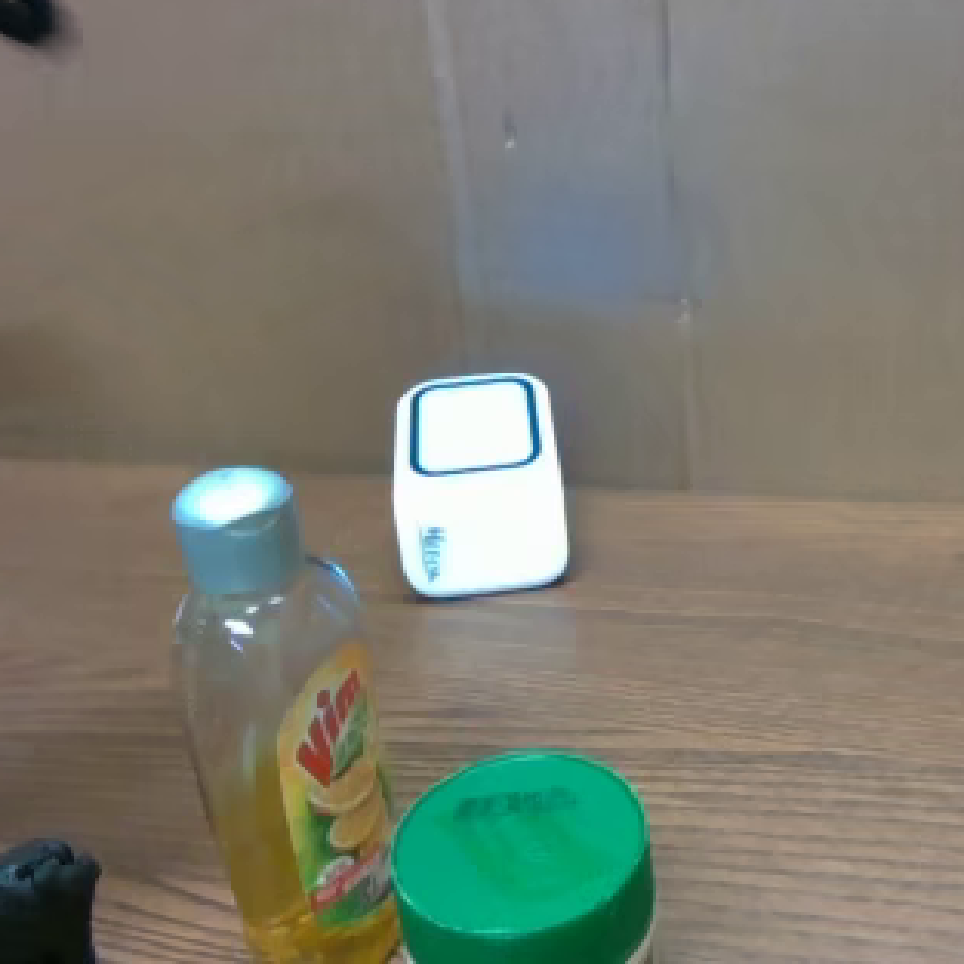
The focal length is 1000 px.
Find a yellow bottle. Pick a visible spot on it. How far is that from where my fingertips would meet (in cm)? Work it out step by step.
Where the fingertips would meet: at (614, 895), depth ≈ 9.5 cm
Yellow bottle: at (272, 669), depth ≈ 26.8 cm
Forward = object depth - fingertip depth = 26.8 - 9.5 = 17.3 cm
Right of the fingertips ≈ -9.2 cm
Down from the fingertips ≈ 0.3 cm
Total distance = √(forward² + right² + down²) = √(17.3² + (-9.2)² + 0.3²) = 19.6 cm
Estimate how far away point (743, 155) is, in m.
0.562
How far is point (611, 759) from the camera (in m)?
0.411
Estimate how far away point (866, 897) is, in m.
0.334
